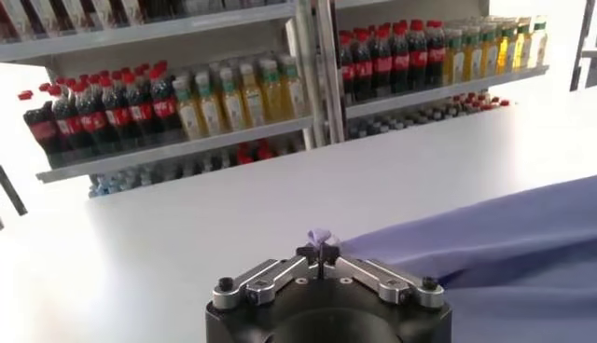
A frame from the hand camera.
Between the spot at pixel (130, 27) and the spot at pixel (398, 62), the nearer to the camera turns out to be the spot at pixel (130, 27).
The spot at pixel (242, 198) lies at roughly 44 cm from the camera.
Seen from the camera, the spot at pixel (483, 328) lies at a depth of 21 cm.
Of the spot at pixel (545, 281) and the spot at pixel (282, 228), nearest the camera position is the spot at pixel (545, 281).
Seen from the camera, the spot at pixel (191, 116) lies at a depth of 100 cm.
